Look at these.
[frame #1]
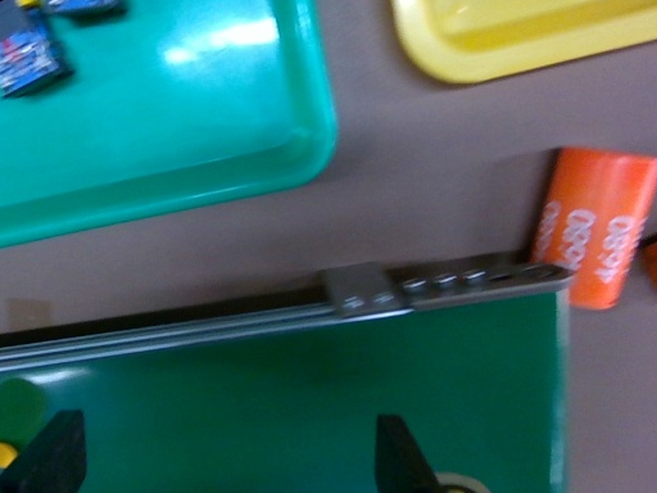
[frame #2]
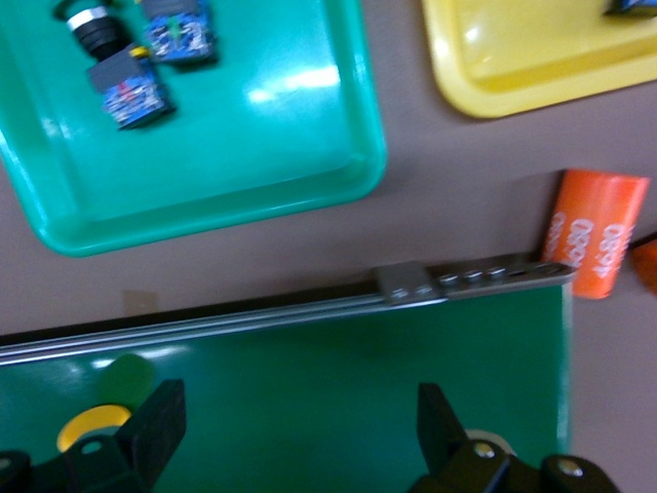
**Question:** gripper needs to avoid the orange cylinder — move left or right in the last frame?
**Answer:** left

